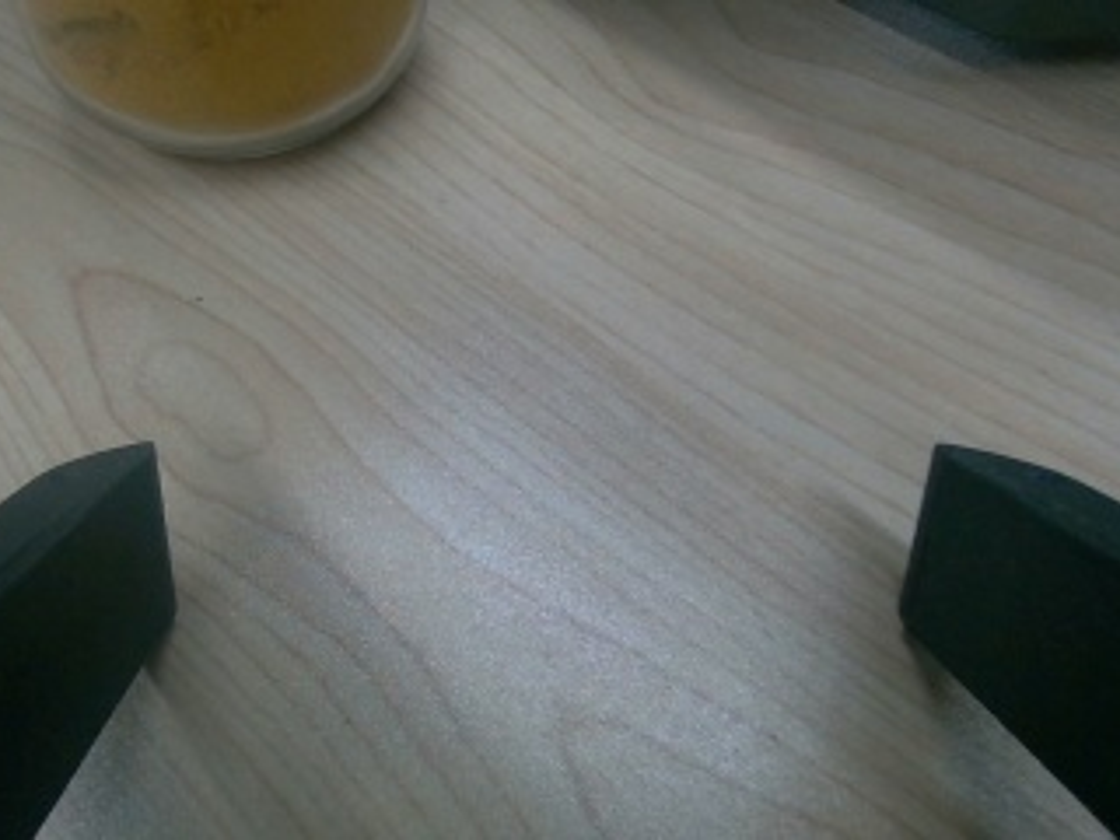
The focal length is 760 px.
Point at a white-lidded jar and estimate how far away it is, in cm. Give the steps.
Position in the image: (225, 78)
Endpoints: (57, 78), (393, 78)
Size in pixels = 393 - 57 = 336 px
Real size ≈ 4.7 cm
Depth = focal length · real size / size in pixels = 760 · 4.7 / 336 = 10.6 cm
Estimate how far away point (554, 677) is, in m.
0.083
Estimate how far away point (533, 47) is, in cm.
13.1
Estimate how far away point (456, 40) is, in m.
0.132
